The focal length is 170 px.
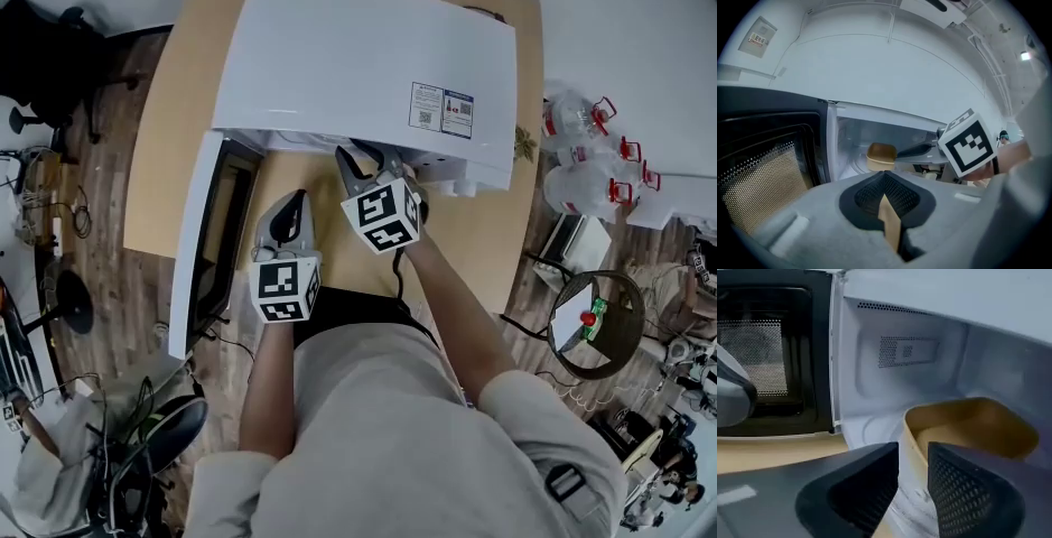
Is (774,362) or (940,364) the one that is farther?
(940,364)

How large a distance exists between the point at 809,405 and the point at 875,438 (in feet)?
0.345

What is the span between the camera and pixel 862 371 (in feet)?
0.825

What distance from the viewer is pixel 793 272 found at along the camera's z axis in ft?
0.453

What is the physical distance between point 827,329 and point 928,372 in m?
0.208

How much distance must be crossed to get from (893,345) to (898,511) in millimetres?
222

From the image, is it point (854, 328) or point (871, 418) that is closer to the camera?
point (854, 328)

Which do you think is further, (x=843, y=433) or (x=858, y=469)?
(x=843, y=433)

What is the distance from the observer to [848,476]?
0.083m

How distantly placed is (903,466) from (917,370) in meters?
0.172

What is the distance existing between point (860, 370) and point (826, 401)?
0.068m

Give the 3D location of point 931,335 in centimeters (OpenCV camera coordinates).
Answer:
(8.2, -11.9, 26.8)

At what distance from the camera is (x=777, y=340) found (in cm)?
19.0

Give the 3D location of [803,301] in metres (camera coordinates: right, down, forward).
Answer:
(-0.098, -0.107, 0.161)

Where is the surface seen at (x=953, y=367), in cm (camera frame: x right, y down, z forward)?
(14.7, -7.3, 32.9)

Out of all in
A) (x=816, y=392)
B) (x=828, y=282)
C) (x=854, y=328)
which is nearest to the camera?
(x=828, y=282)

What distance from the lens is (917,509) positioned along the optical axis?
17.1 cm

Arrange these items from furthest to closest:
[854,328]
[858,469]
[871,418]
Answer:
1. [871,418]
2. [854,328]
3. [858,469]

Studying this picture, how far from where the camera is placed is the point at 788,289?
14.9 cm

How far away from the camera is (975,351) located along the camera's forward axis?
0.298 m

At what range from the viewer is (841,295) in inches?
6.38

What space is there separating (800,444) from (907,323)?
25.7 centimetres

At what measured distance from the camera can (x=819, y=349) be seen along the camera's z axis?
202mm
